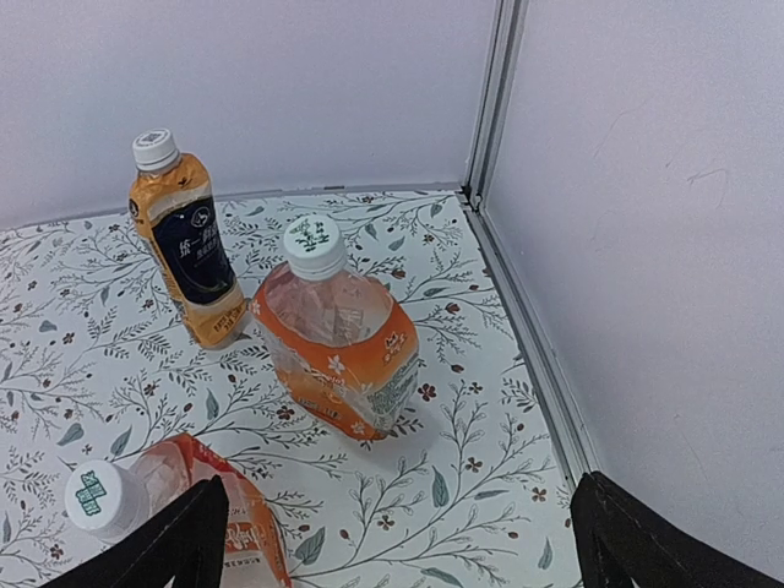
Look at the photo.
1. Would a gripper nudging the bottle at [173, 207] straight to the image's closest side edge push it left or right?
left
2. Tapping the bottle at [173, 207] on its right side as the camera sees it: will that move the bottle at [173, 207] away from the white cap at [314, 248]?
yes
